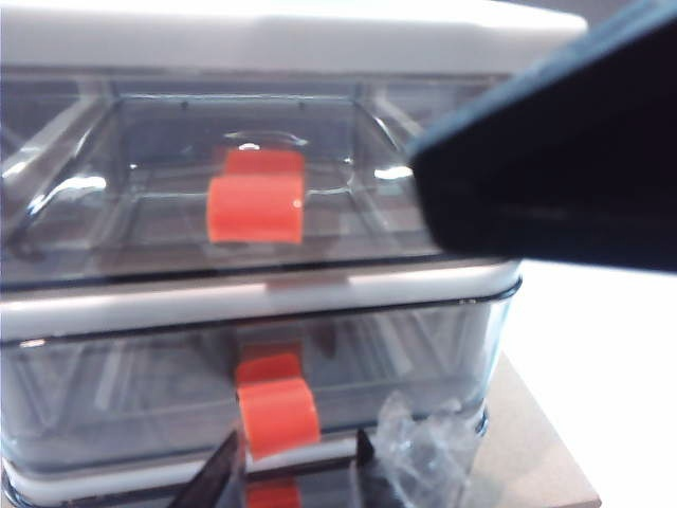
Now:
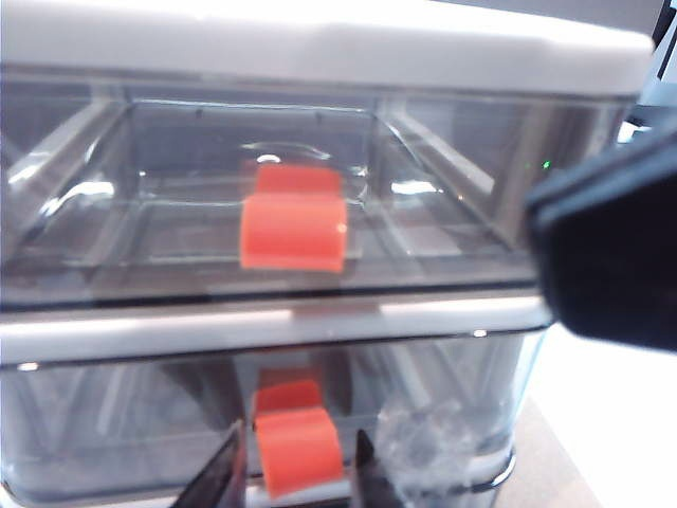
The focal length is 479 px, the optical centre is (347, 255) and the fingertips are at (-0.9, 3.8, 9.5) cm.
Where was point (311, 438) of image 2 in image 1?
[291, 406]
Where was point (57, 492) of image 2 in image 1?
[59, 463]
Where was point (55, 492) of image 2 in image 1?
[57, 463]
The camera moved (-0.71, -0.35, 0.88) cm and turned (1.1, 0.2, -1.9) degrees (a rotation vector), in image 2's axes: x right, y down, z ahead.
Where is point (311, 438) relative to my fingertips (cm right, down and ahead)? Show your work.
Same point in image 1: (291, 406)
Lens distortion: small
Corrected for the turn = (291, 406) rotated by (-1.1, -0.2, 1.9) degrees = (284, 414)
Disparity in x = 284 - 311 = -27 px
Pixels from centre = 284 - 347 = -63 px
Depth = (focal length × move right - pixels from centre × move ahead) / disparity = (479 × (-0.71) - (-63) × 0.88) / (-27) = (-340.09 - (-55.44)) / (-27) = -284.65 / (-27) = 10.5 cm
Right of the camera = (x - centre x) × depth / focal length = (311 - 347) × 10.5 / 479 = -0.8 cm
Down from the camera = (y - centre y) × depth / focal length = (438 - 255) × 10.5 / 479 = 4.0 cm
Offset = (right, down, depth) - fingertips = (-0.8, 4.0, 10.5) - (-0.9, 3.8, 9.5) = (0.1, 0.2, 1.0) cm
If I closed now, would that point be between the fingertips? maybe
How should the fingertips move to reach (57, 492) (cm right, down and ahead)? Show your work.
Same point in image 1: (59, 463)
Lens distortion: small
Corrected for the turn = (59, 463) rotated by (-1.1, -0.2, 1.9) degrees = (47, 465)
Disparity in y = 465 - 492 = -27 px
Pixels from centre = 465 - 255 = 210 px
Depth = (focal length × move down - pixels from centre × move ahead) / disparity = (479 × (-0.35) - 210 × 0.88) / (-27) = (-167.65 - 184.8) / (-27) = -352.45 / (-27) = 13.1 cm
Right of the camera = (x - centre x) × depth / focal length = (57 - 347) × 13.1 / 479 = -7.9 cm
Down from the camera = (y - centre y) × depth / focal length = (492 - 255) × 13.1 / 479 = 6.5 cm
Offset = (right, down, depth) - fingertips = (-7.9, 6.5, 13.1) - (-0.9, 3.8, 9.5) = (-7.0, 2.7, 3.6) cm
If I closed now, would that point be between the fingertips? no
